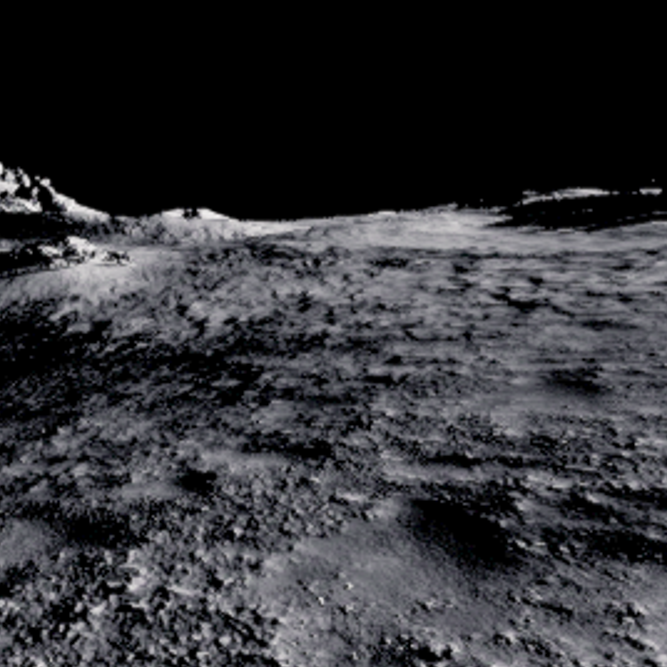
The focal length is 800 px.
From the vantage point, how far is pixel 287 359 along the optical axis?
13153 millimetres

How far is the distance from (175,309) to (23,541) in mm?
21613

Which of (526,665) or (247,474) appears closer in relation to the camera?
(526,665)

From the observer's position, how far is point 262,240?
48.7 m

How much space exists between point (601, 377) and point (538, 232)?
4428 centimetres

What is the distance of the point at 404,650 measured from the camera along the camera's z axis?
139 inches

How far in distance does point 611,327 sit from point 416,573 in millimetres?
8722

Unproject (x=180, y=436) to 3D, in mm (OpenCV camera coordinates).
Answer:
(-1637, 1071, 8246)

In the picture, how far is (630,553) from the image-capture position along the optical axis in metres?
4.32

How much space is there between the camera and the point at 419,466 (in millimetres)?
6226

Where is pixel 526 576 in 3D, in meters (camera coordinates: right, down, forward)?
(0.89, 1.16, 4.15)

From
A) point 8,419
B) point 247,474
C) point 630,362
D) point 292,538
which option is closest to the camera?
point 292,538

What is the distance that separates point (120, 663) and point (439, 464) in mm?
3188

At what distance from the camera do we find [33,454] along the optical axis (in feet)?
27.7

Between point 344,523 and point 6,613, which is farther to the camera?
point 344,523

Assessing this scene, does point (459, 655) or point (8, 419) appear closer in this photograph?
point (459, 655)

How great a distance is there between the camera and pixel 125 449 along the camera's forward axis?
8008mm

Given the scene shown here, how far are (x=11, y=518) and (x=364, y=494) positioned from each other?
8.92ft

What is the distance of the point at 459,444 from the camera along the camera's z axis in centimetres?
675

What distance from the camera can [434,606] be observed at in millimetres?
3909

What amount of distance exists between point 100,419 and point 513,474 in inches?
240

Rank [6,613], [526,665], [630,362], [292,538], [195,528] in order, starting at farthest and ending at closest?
1. [630,362]
2. [195,528]
3. [292,538]
4. [6,613]
5. [526,665]

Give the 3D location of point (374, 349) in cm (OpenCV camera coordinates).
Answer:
(55, 23, 1270)
